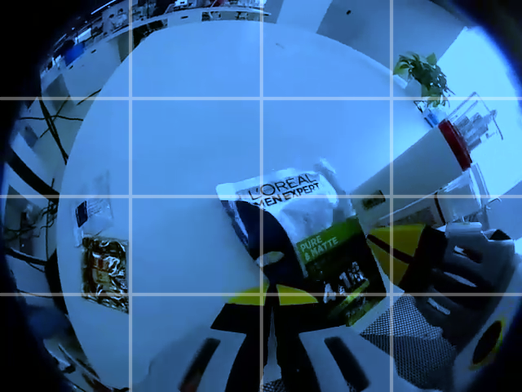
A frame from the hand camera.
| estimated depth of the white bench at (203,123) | 160 millimetres |
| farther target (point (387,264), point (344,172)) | Point (344,172) |
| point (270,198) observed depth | 130 millimetres |
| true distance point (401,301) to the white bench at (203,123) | 309 millimetres |
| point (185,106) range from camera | 165 millimetres |
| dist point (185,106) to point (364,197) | 223 millimetres |
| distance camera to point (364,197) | 149 millimetres |
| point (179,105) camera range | 163 millimetres |
